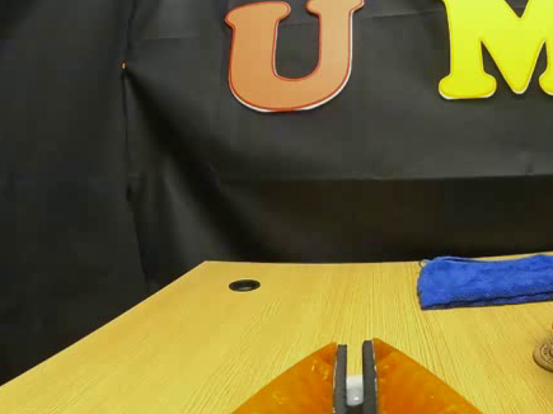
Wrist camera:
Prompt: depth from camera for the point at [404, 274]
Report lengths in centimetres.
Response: 59.8 centimetres from the camera.

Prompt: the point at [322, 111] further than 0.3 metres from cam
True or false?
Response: true

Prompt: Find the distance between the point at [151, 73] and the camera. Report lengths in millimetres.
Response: 784 millimetres from the camera.

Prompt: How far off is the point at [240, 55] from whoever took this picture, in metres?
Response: About 0.742 metres.

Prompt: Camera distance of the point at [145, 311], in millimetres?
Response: Looks like 508 millimetres.

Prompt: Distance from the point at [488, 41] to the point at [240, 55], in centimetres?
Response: 47.0 centimetres or so.

